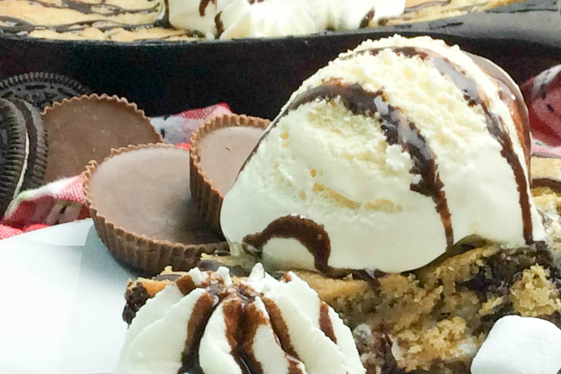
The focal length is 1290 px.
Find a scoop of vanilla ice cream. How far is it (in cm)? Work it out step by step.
Location: (386, 165)
Opposite edges: (221, 217), (525, 123)
Span in the image = sqrt((525 - 221)^2 + (217 - 123)^2) = 318 px
Physical span: about 9.3 cm
Distance = focal length * physical span / span in the image = 1290 * 9.3 / 318 = 37.7 cm
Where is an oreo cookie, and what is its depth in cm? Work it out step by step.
Location: (34, 144)
Opposite edges: (29, 104), (38, 187)
Span in the image = sqrt((38 - 29)^2 + (187 - 104)^2) = 83 px
Physical span: about 3.3 cm
Distance = focal length * physical span / span in the image = 1290 * 3.3 / 83 = 51.3 cm
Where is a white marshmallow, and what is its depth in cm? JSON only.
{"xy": [520, 356], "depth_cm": 35.6}
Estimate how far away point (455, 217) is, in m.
0.38
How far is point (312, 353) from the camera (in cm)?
33.6
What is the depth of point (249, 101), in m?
0.55
